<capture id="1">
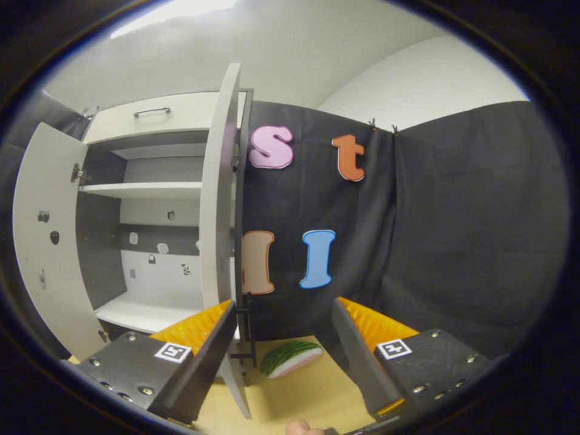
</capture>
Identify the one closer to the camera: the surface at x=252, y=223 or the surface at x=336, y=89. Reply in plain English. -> The surface at x=252, y=223, by the look of it.
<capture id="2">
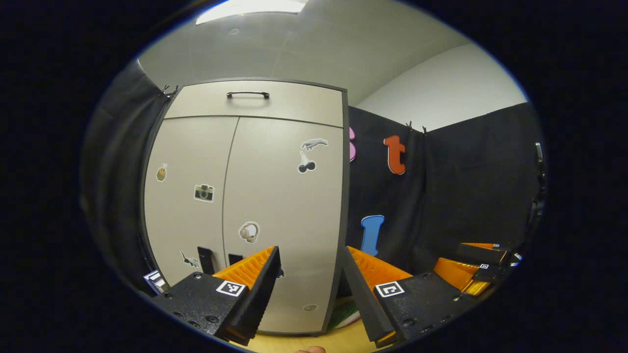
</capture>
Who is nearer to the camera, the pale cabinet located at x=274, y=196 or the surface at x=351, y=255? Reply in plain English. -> That's the surface at x=351, y=255.
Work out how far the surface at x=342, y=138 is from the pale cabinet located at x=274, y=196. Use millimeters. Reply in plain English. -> Looks like 208 mm.
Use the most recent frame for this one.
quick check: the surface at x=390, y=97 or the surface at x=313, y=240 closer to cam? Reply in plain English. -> Should be the surface at x=313, y=240.
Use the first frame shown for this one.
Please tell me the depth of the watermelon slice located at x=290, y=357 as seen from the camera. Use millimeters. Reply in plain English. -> Maybe 680 mm.
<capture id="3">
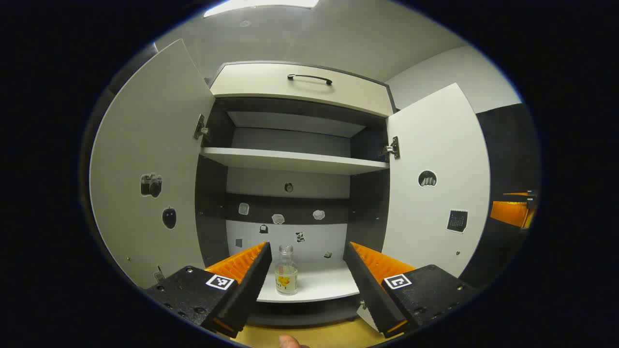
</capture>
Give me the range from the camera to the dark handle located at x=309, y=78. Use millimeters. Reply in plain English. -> 323 mm.
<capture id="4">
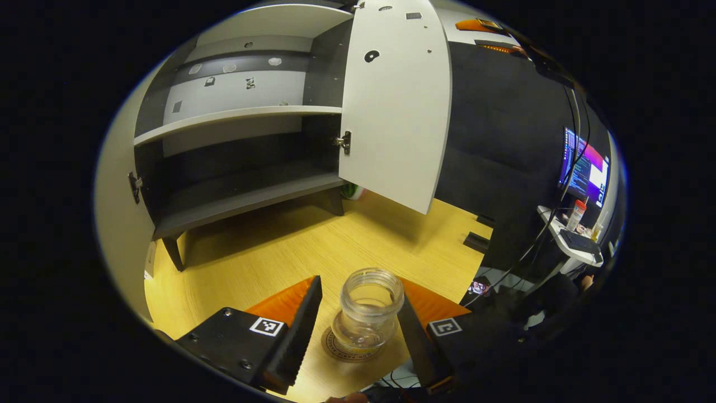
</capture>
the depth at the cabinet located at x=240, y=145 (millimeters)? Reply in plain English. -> I'd estimate 429 mm.
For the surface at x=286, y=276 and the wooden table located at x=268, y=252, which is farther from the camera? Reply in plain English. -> The wooden table located at x=268, y=252 is the farther one.
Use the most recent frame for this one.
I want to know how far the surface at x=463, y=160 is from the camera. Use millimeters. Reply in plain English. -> 934 mm, roughly.
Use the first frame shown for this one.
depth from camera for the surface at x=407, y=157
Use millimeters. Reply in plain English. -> 831 mm, roughly.
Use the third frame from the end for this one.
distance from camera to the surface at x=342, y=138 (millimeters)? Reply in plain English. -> Its depth is about 346 mm.
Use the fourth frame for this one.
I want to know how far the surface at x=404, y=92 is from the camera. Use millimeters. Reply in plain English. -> Approximately 233 mm.
